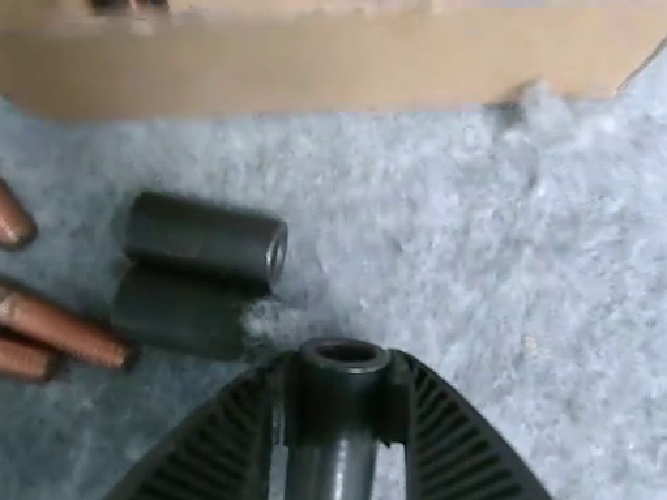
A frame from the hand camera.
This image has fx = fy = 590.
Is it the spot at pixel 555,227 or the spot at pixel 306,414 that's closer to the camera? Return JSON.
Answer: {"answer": "spot at pixel 306,414"}
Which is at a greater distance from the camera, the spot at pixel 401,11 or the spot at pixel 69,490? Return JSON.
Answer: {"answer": "spot at pixel 69,490"}
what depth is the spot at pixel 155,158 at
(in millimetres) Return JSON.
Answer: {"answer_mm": 153}
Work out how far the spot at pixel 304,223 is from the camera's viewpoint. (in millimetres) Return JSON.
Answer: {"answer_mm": 147}
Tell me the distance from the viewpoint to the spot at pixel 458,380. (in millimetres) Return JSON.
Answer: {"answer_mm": 136}
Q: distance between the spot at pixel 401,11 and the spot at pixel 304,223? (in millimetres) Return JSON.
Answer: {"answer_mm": 58}
